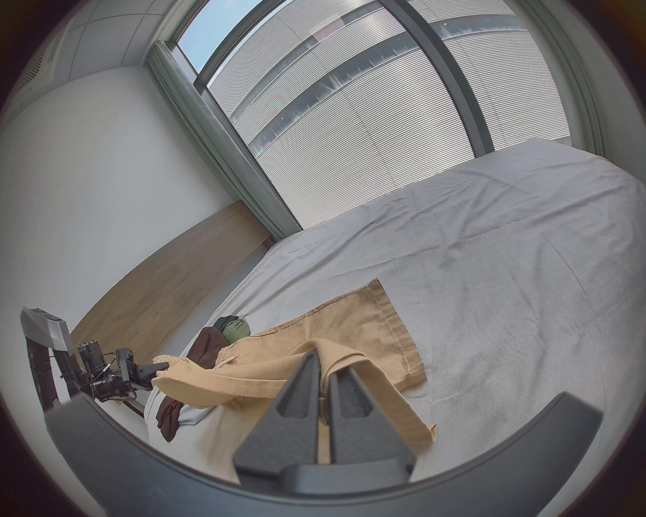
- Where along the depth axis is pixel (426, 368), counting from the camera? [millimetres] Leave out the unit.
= 188
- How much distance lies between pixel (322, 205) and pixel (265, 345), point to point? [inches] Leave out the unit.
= 40.6
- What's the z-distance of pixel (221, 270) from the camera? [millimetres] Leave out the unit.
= 1030
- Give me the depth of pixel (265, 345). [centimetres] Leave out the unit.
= 41.3
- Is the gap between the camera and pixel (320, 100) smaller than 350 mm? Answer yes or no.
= no
